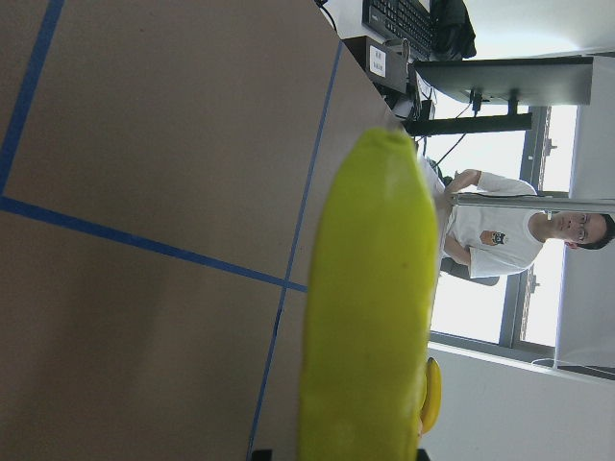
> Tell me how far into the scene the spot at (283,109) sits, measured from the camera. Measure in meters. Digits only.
0.598
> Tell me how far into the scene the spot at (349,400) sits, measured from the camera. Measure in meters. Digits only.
0.114
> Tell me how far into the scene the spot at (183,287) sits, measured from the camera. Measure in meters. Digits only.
0.477
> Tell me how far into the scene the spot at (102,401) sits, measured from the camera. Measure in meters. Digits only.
0.407
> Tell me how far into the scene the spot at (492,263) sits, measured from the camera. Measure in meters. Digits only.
2.183
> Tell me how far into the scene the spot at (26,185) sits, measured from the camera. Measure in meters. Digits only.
0.335
